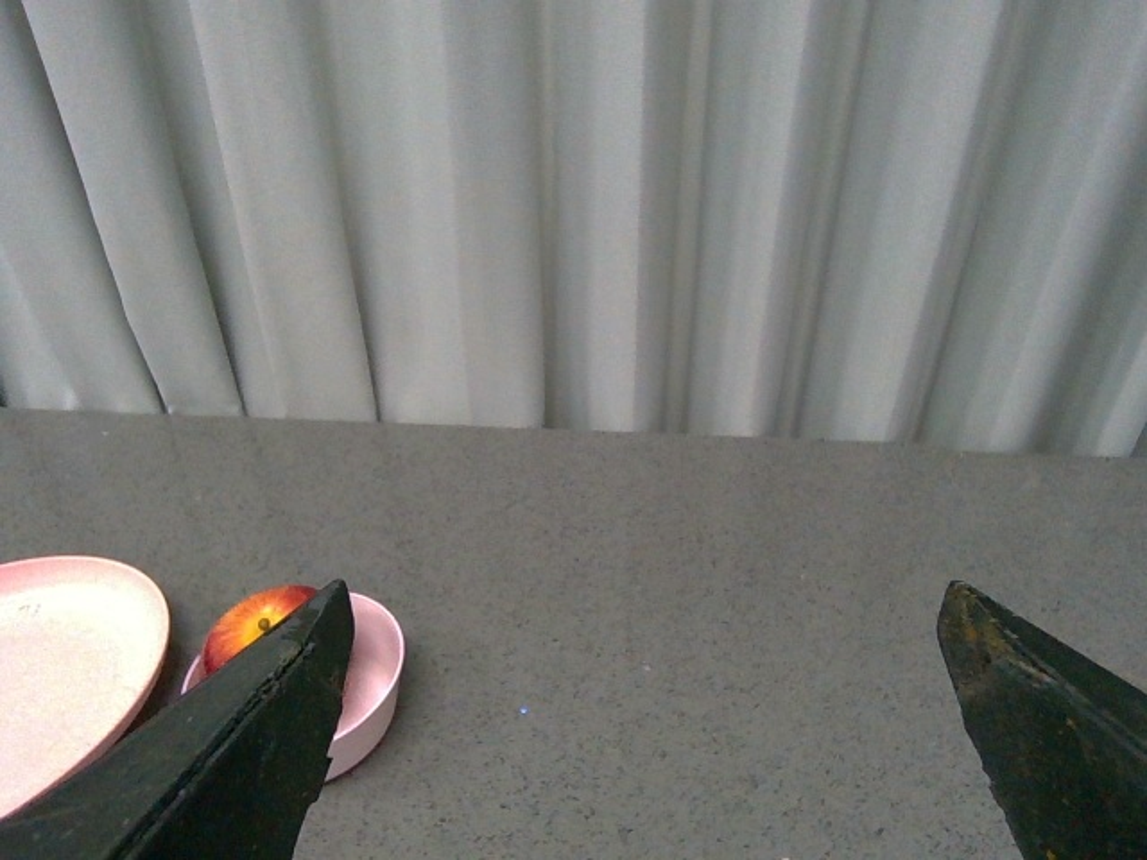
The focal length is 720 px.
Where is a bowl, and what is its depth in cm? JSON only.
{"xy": [380, 649], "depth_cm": 43.4}
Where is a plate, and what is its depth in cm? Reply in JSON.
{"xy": [85, 622], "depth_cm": 49.2}
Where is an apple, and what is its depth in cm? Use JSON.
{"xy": [257, 613], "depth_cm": 38.6}
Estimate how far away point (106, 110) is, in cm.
58.2
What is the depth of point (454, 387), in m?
0.722
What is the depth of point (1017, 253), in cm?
63.8
